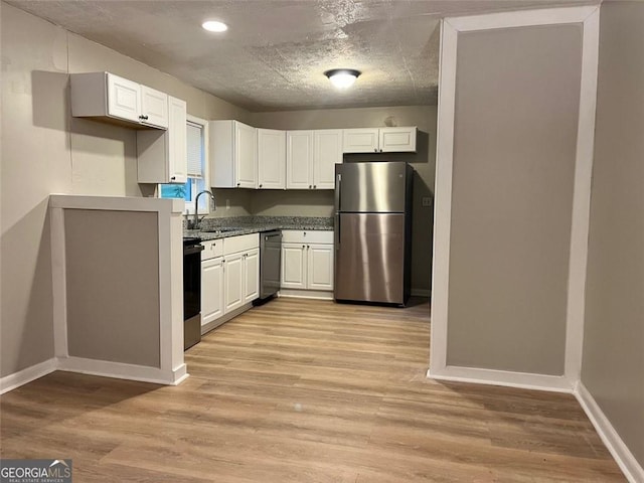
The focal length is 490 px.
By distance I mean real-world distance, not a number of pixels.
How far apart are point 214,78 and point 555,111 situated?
310 centimetres

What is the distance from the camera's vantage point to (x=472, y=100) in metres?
3.10

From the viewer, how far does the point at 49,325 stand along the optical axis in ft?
10.8

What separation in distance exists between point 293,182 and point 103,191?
2.78m

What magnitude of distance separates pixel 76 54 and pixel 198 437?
2744 millimetres

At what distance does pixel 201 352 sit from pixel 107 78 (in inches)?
82.2

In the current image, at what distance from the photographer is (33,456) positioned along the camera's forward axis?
2230 mm

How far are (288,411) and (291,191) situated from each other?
4052 mm

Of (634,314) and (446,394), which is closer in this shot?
(634,314)

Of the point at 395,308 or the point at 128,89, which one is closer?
the point at 128,89

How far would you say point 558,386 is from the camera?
3076 mm

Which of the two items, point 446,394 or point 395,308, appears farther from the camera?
point 395,308

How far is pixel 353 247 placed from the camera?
5.46 metres

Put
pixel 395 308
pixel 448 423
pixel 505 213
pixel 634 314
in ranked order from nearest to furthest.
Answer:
1. pixel 634 314
2. pixel 448 423
3. pixel 505 213
4. pixel 395 308

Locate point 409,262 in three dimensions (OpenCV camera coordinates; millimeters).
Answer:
(1037, 246, 5785)

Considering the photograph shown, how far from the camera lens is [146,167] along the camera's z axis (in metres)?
4.07

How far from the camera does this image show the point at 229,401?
2861 millimetres

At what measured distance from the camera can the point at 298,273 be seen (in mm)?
5875

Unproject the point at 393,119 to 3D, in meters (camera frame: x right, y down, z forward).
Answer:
(0.89, -1.52, 6.02)

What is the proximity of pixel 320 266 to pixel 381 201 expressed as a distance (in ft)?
3.61

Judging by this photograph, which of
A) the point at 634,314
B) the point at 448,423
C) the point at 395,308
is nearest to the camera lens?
the point at 634,314

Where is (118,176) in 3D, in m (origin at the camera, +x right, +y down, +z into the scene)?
(-1.62, -0.52, 3.87)

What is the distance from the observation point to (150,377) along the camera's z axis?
318 cm
